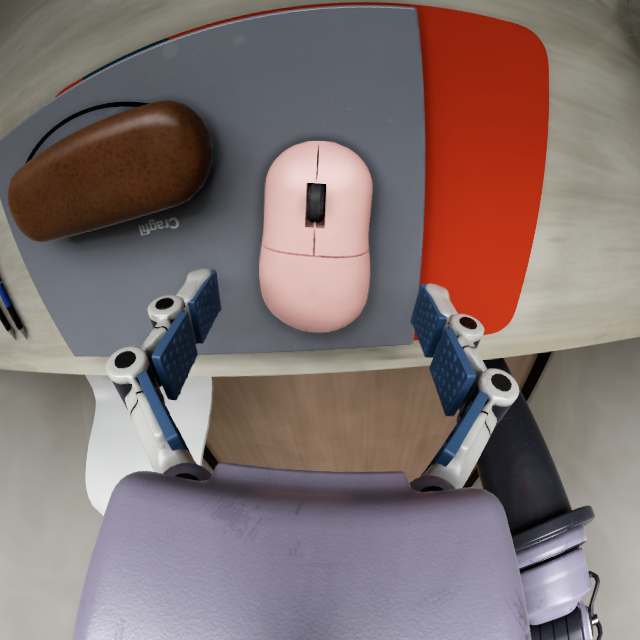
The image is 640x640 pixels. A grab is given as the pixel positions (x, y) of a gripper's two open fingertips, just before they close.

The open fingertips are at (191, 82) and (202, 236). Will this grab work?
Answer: No

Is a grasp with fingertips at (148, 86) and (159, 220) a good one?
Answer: Yes

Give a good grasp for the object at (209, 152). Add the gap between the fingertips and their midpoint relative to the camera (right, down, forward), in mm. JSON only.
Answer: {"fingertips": [[90, 97], [118, 232]], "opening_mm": 90, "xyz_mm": [-130, -92, 137]}

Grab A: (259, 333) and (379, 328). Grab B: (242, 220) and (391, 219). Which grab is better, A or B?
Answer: B

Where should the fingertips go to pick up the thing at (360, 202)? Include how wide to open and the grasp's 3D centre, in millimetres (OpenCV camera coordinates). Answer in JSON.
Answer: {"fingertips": [[245, 239], [386, 240]], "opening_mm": 80, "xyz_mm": [-2, -45, 169]}

